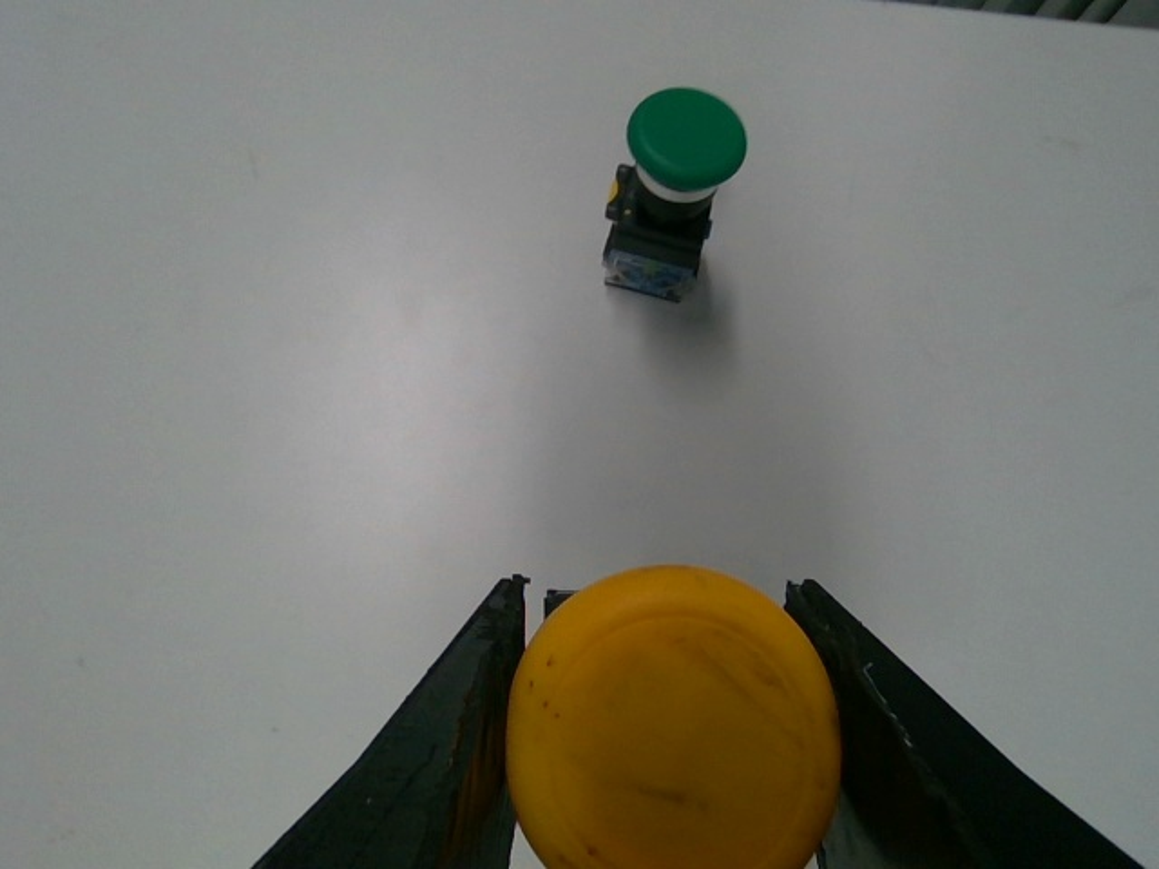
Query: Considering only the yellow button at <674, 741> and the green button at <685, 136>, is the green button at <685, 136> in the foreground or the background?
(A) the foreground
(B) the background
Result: B
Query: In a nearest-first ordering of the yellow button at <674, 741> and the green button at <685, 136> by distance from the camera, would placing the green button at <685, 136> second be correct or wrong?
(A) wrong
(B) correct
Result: B
